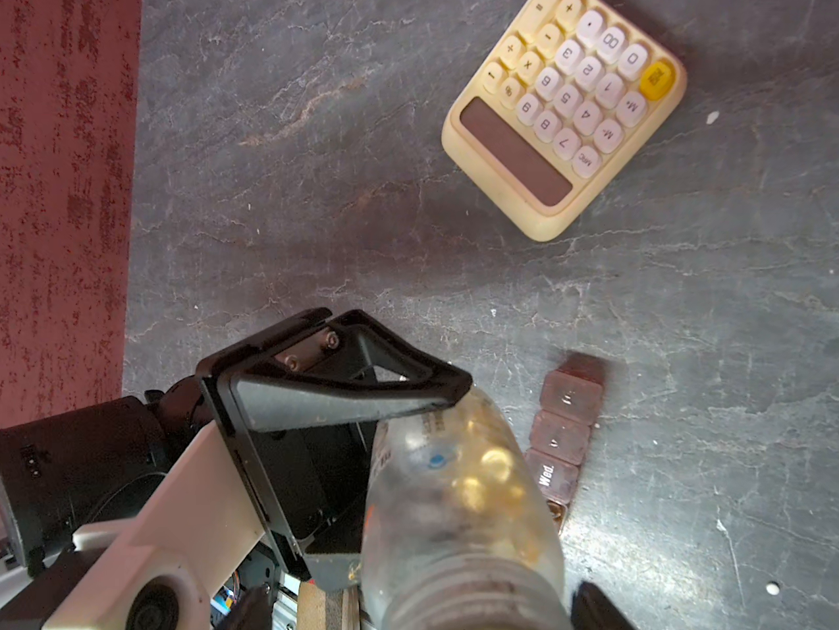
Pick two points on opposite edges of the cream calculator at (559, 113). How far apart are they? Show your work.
Physical size ≈ 12.3 cm
Edge pixels: (488, 58), (625, 164)
Apparent size = √((625 - 488)² + (164 - 58)²) = 173 px
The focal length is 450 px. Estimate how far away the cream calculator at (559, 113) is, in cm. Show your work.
Depth = focal length × physical size / apparent size = 450 × 12.3 / 173 = 32.0 cm
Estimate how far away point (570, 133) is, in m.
0.300
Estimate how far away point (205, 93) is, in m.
0.517
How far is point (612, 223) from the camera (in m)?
0.315
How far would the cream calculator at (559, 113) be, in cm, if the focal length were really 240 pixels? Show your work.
Depth = focal length × physical size / apparent size = 240 × 12.3 / 173 = 17.1 cm
